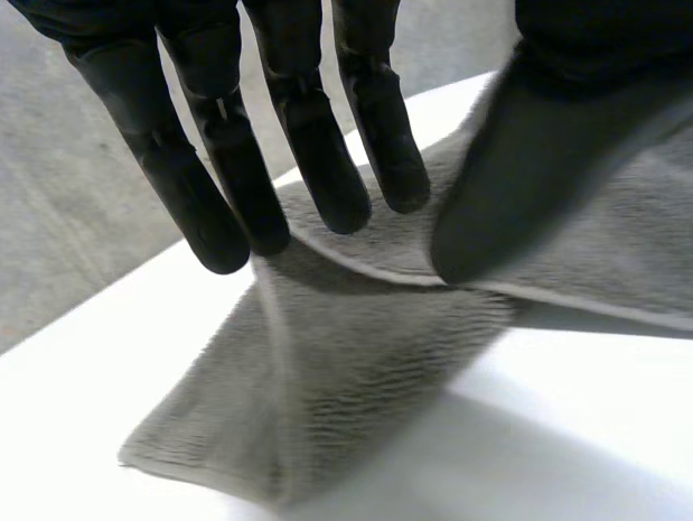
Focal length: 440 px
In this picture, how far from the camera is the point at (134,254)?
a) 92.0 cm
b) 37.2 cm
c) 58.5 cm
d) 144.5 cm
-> c
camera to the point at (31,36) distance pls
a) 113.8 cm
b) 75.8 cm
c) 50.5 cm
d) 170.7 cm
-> c
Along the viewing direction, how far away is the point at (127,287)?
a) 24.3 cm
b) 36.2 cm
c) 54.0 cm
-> c
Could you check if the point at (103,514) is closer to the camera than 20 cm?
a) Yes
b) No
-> b
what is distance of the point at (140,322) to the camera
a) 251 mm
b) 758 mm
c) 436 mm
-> c
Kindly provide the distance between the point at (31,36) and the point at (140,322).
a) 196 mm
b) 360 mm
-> b
